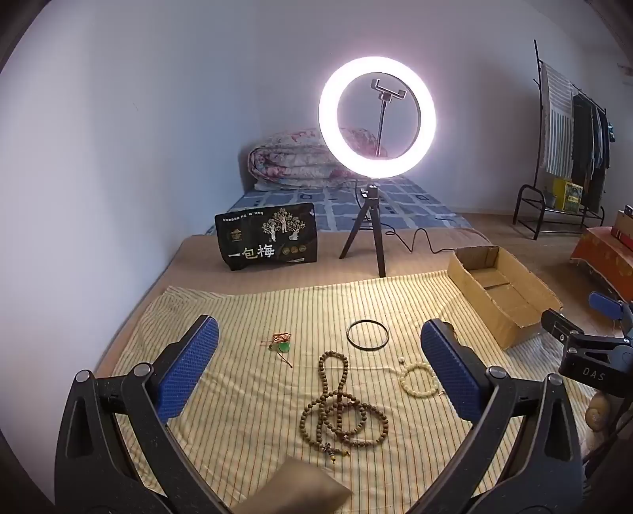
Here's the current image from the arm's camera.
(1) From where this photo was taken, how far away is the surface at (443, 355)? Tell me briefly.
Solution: 8.3cm from the camera.
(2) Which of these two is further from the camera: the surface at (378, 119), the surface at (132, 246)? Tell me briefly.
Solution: The farther one is the surface at (378, 119).
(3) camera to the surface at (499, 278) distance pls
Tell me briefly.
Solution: It's 47.0cm away.
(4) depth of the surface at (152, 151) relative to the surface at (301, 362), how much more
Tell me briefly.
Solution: by 15.5cm
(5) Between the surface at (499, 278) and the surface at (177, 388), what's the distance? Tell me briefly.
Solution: 63.7cm or so.
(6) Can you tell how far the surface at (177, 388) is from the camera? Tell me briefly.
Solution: Around 6.8cm.
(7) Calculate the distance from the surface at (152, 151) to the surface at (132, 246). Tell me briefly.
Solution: I'd say 25.4cm.
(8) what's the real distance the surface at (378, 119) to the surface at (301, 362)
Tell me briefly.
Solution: The distance is about 168.3cm.
